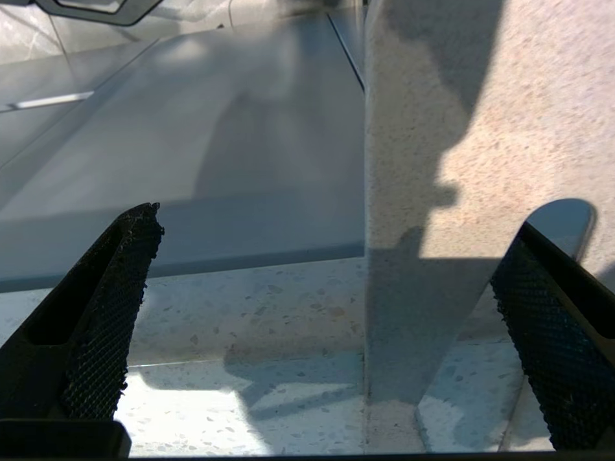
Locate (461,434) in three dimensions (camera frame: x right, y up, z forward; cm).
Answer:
(5.1, -6.9, 14.4)

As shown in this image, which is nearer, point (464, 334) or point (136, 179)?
point (464, 334)

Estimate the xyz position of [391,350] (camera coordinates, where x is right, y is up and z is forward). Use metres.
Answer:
(0.022, -0.032, 0.113)

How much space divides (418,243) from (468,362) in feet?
0.182

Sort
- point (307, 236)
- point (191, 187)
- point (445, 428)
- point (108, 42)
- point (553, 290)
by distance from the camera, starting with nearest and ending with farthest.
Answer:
point (553, 290), point (445, 428), point (307, 236), point (191, 187), point (108, 42)

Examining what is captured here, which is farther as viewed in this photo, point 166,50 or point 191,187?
point 166,50

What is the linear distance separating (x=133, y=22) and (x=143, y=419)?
0.632 m

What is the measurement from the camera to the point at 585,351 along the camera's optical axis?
0.250 feet

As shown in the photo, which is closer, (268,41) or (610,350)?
(610,350)

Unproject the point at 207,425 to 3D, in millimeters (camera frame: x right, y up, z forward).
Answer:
(-35, -67, 139)

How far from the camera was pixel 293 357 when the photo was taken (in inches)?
4.77

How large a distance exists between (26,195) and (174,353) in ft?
0.724

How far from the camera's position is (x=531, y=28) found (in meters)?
0.065

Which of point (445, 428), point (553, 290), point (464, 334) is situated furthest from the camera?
point (445, 428)

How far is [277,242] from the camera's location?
0.201 metres

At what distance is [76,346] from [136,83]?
0.482 m

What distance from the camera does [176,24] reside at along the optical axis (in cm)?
74.9

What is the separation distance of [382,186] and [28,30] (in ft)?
3.103

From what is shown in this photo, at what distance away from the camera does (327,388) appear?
5.07 inches

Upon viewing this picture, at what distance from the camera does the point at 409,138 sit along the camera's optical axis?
0.238 feet

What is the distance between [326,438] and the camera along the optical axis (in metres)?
0.144

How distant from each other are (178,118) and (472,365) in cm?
31.9

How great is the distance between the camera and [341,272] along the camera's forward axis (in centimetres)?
14.5
